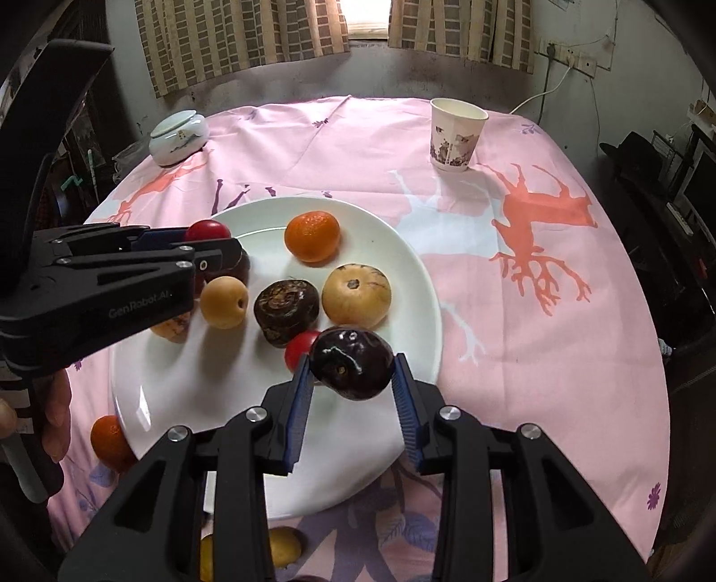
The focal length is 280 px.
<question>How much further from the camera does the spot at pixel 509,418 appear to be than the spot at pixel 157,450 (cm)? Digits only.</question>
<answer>9.2</answer>
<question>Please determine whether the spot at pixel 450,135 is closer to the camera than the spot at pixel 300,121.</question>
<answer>yes</answer>
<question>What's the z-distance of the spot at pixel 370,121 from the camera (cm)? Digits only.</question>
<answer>40.4</answer>
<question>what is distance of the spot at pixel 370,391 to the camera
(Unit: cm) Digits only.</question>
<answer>10.3</answer>
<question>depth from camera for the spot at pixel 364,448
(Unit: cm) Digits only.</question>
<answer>13.5</answer>
